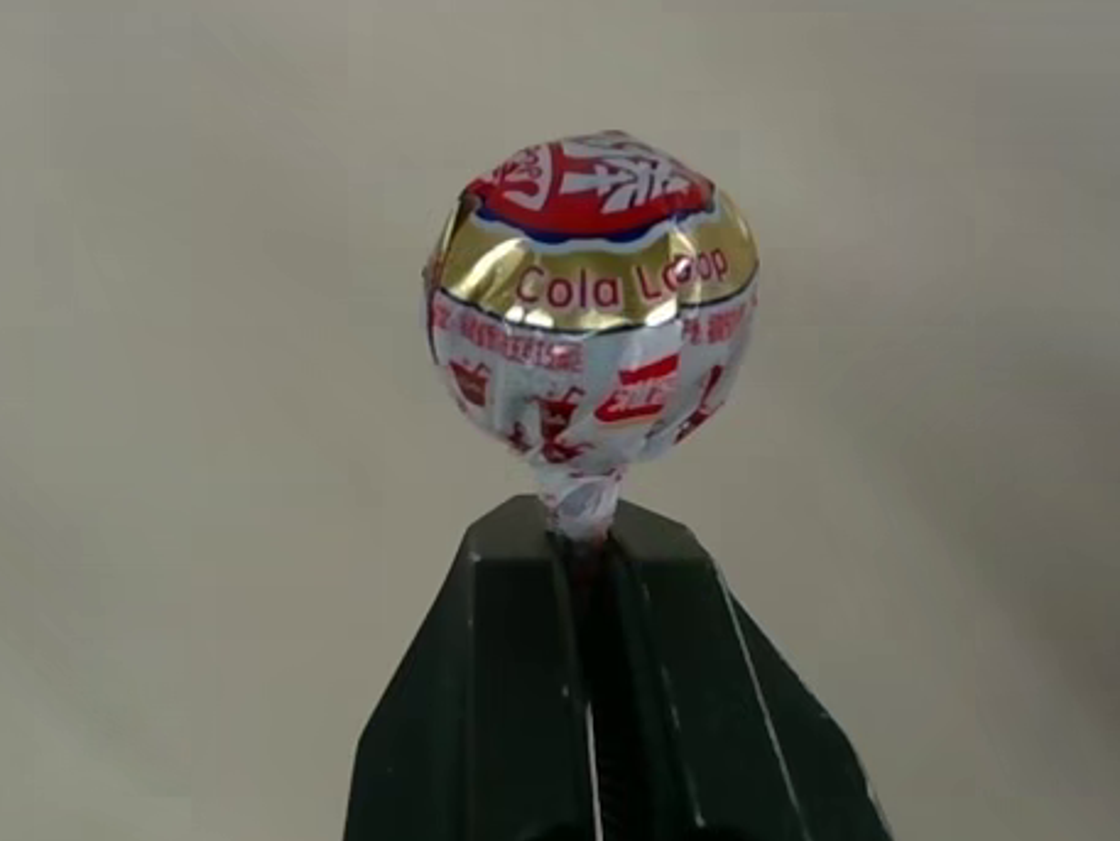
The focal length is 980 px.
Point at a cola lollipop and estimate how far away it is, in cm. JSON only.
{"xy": [589, 297], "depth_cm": 7.5}
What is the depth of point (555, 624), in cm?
7.3
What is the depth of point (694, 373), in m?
0.079
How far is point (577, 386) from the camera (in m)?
0.077
